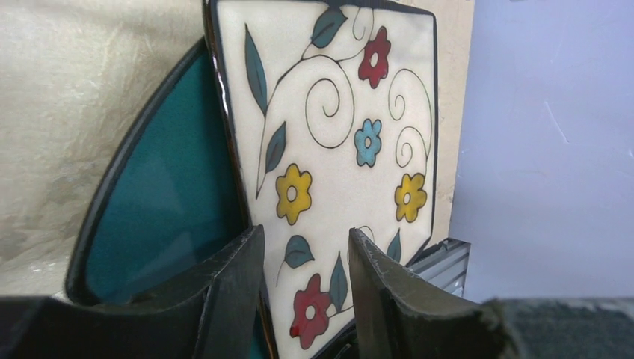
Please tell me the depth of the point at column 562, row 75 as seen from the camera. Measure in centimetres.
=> 39.6 cm.
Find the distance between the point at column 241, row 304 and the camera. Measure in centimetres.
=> 10.6 cm.
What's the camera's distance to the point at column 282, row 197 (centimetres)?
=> 17.3 cm.
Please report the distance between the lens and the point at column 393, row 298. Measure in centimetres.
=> 7.1 cm.
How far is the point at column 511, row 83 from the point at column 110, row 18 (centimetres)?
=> 46.3 cm.
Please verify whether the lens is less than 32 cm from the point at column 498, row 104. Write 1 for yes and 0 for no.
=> 0
